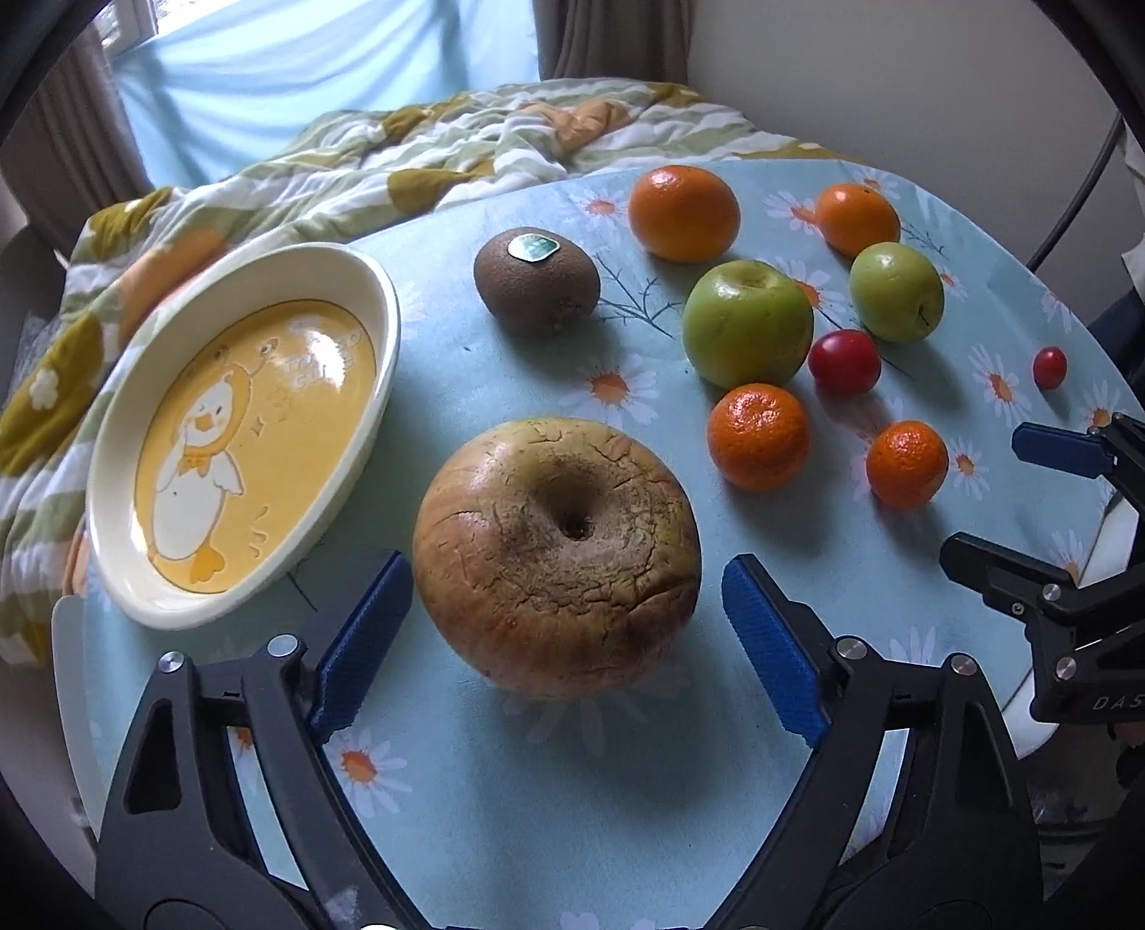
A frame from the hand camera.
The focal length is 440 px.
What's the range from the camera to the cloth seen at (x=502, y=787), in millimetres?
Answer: 105 millimetres.
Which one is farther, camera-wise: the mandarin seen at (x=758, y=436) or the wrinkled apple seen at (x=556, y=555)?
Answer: The mandarin is the more distant one.
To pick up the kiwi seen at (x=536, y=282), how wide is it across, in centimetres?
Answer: Maybe 4.9 centimetres.
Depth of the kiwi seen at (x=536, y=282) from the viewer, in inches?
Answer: Depth: 6.6 inches.
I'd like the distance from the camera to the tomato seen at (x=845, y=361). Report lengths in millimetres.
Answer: Approximately 157 millimetres.
